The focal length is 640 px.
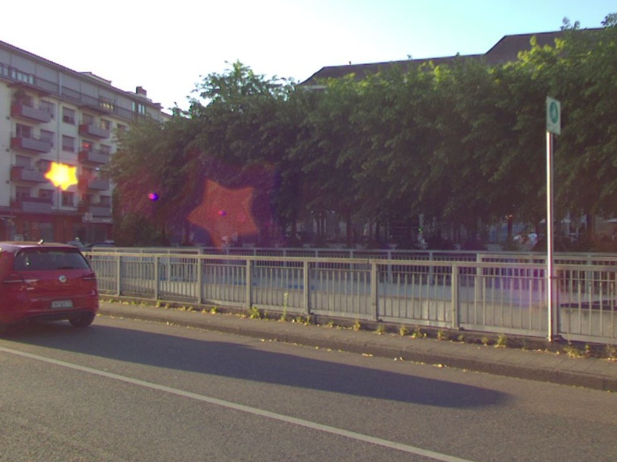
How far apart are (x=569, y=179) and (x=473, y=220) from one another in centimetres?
484

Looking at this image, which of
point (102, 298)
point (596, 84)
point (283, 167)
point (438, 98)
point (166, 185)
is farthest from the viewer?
point (166, 185)

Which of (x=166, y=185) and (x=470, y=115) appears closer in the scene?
(x=470, y=115)

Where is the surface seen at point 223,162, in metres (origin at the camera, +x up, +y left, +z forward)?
(2.79, 3.55, 26.57)

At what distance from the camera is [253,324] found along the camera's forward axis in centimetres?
1058

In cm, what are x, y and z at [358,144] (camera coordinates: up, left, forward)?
(308, -182, 2345)

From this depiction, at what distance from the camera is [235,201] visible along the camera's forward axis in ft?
87.1

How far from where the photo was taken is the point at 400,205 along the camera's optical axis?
75.0 ft

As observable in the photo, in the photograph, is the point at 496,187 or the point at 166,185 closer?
the point at 496,187

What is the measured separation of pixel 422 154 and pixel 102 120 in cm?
5667

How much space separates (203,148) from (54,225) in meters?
41.6

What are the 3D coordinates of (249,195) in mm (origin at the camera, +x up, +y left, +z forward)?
(1453, 2468, 26806)

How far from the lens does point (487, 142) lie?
20631mm

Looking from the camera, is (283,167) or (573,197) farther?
(283,167)

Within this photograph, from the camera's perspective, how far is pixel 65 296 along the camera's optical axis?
30.3 ft

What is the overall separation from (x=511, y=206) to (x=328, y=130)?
7270 millimetres

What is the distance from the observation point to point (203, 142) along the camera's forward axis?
2656 centimetres

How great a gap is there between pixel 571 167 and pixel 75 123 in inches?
2307

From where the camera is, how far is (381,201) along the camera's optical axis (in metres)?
23.0

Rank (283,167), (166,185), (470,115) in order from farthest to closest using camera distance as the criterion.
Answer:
(166,185) > (283,167) > (470,115)

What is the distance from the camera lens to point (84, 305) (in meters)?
9.42

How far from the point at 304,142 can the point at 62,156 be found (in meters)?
46.5

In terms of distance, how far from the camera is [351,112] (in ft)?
79.9
